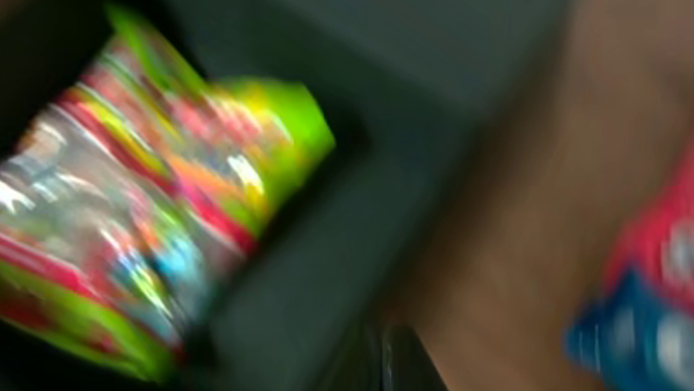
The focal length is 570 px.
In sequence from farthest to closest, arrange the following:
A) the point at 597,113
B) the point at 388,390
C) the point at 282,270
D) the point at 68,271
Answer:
the point at 597,113
the point at 282,270
the point at 68,271
the point at 388,390

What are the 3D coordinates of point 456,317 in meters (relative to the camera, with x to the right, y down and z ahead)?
(0.053, 0.058, 0.272)

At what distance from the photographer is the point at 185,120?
10.92 inches

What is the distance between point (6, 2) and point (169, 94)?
0.256ft

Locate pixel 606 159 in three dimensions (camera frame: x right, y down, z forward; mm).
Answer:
(144, -20, 305)

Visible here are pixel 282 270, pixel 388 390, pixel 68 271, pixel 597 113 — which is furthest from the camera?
pixel 597 113

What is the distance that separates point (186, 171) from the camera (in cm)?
26.7

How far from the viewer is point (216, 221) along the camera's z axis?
0.260 metres

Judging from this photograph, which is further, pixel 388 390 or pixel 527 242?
pixel 527 242

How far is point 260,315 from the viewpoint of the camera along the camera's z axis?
0.882ft

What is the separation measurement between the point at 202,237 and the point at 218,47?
10.3 cm

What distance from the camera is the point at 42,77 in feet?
0.893

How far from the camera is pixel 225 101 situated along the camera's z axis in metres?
0.280

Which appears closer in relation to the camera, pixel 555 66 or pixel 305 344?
pixel 305 344

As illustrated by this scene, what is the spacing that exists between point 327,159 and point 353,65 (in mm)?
61

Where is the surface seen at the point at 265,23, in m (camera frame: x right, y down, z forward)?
(-0.038, -0.081, 0.262)

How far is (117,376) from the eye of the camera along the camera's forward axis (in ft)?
0.845

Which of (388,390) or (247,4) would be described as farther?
(247,4)

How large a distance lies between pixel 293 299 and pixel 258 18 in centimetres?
13.4

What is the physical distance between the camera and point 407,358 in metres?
0.079

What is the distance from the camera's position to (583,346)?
0.242 metres

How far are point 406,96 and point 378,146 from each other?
0.049 meters

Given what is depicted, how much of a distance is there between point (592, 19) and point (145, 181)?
27.9 cm
